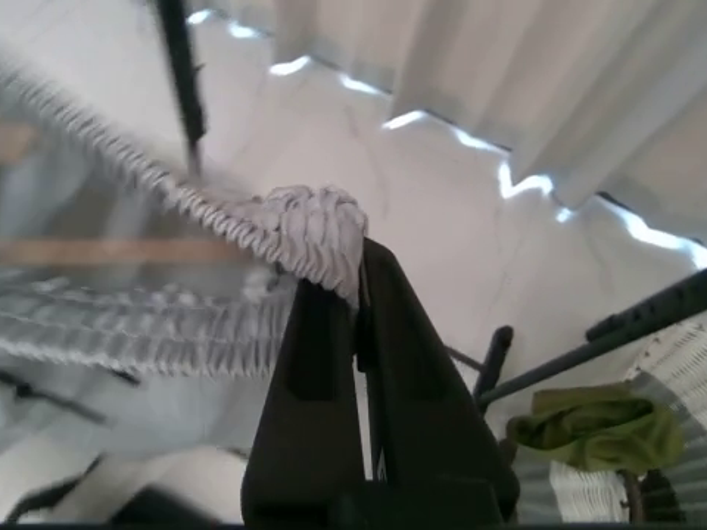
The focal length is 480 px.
please estimate depth for the spot at column 460, row 93
I need it in meters. -> 1.45
Length of the straight line joining the spot at column 678, row 473 and the spot at column 460, row 93 in meters? -> 1.06
So how far is the spot at column 92, row 55 from the spot at column 21, row 489 in meters? -> 1.28
